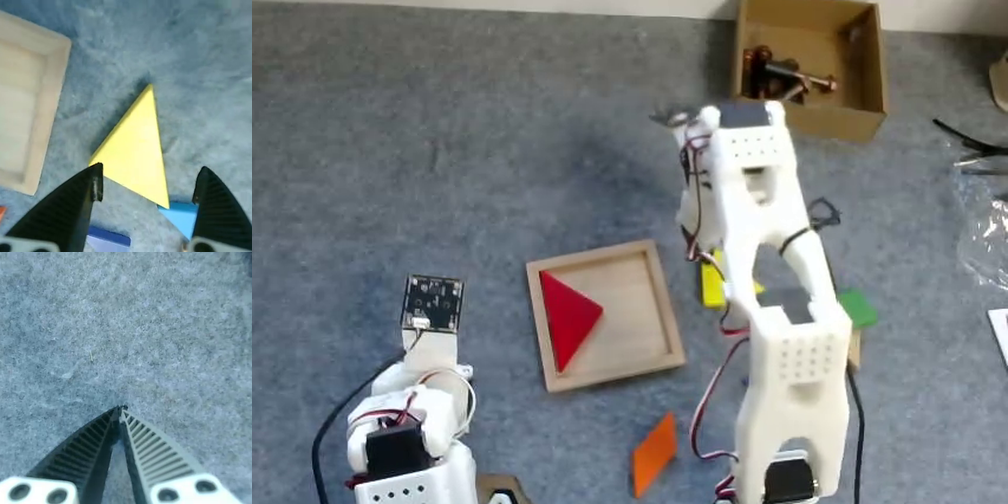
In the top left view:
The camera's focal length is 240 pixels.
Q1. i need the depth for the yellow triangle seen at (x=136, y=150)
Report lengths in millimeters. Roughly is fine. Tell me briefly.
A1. Approximately 148 mm.

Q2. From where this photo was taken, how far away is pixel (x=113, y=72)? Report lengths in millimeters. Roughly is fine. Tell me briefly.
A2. Approximately 127 mm.

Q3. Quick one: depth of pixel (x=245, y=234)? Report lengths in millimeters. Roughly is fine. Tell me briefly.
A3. Roughly 80 mm from the viewpoint.

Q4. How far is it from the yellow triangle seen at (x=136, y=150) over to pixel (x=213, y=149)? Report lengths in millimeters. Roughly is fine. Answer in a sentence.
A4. I get 49 mm.

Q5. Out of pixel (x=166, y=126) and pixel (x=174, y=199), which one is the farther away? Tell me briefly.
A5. Pixel (x=174, y=199), I'd say.

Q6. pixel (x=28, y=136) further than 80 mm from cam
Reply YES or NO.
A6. YES

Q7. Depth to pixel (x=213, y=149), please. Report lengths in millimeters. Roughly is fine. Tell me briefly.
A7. About 151 mm.

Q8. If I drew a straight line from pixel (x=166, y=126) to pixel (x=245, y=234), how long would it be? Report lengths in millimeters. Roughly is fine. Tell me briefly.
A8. Around 75 mm.

